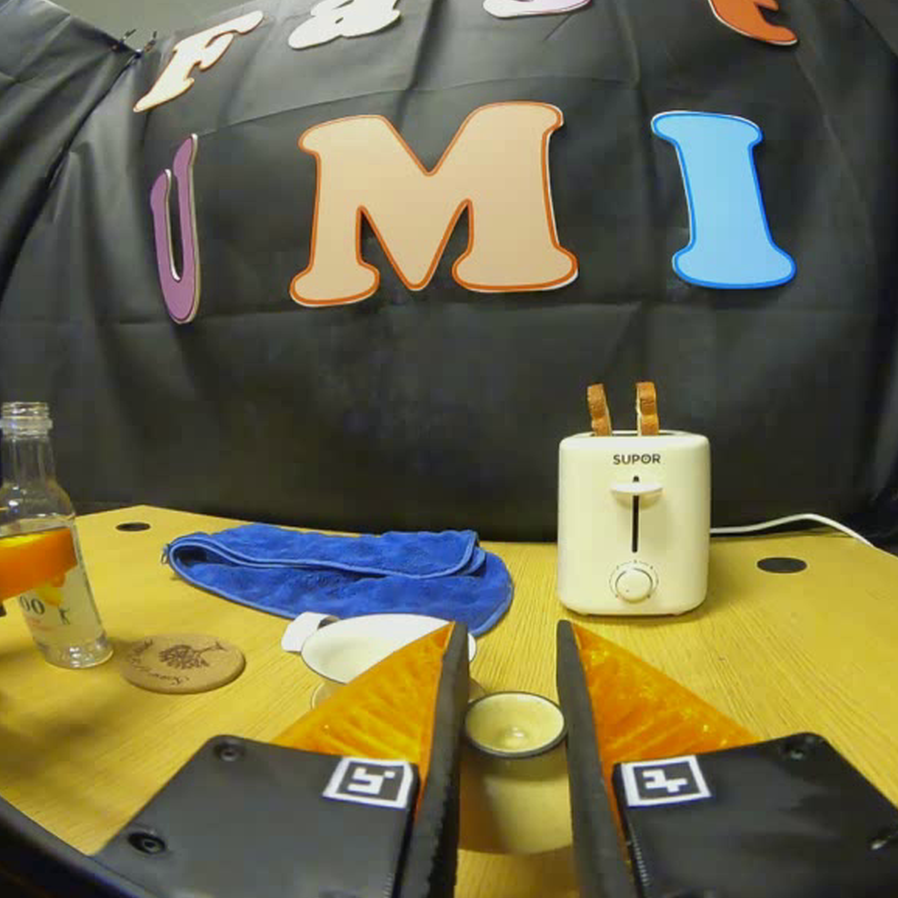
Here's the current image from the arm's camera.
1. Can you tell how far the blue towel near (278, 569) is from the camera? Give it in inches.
Estimated at 17.5 in.
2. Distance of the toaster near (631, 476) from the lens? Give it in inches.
Close to 15.0 in.
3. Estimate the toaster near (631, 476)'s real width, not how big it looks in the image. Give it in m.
Something like 0.127 m.
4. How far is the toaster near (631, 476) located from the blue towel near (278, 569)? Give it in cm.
36.4 cm or so.
